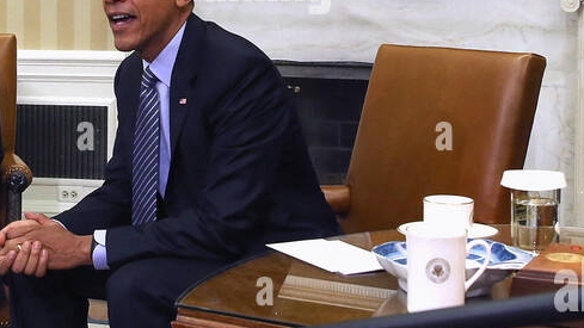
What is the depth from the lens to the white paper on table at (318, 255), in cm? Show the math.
Edge pixels: (267, 245), (381, 270)
Real size across the view ≈ 22.3 cm
Apparent size = √((381 - 267)² + (270 - 245)²) = 117 px
Focal length ≈ 1040 px
Depth = focal length · real size / apparent size = 1040 · 22.3 / 117 = 198.2 cm
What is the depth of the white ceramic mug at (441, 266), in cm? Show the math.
Edge pixels: (437, 221), (437, 309)
Real size across the view ≈ 13.3 cm
Apparent size = 309 - 221 = 88 px
Depth = focal length · real size / apparent size = 1040 · 13.3 / 88 = 157.2 cm
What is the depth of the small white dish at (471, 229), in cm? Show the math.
Edge pixels: (397, 229), (498, 232)
Real size across the view ≈ 20.5 cm
Apparent size = √((498 - 397)² + (232 - 229)²) = 101 px
Depth = focal length · real size / apparent size = 1040 · 20.5 / 101 = 211.1 cm
